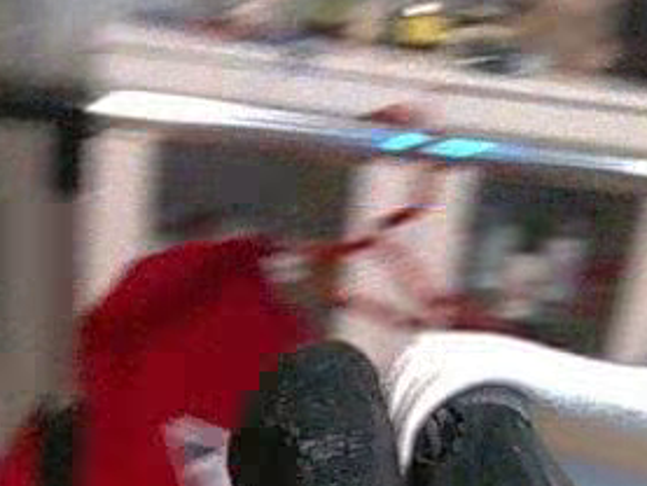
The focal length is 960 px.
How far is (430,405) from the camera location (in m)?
0.087

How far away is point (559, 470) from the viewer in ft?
0.250

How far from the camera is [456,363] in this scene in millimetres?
94

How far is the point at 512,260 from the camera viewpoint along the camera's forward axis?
1.083m

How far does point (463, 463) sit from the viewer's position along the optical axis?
0.240 ft

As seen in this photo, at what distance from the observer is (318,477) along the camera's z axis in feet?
0.222

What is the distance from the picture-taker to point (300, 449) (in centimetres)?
7.1
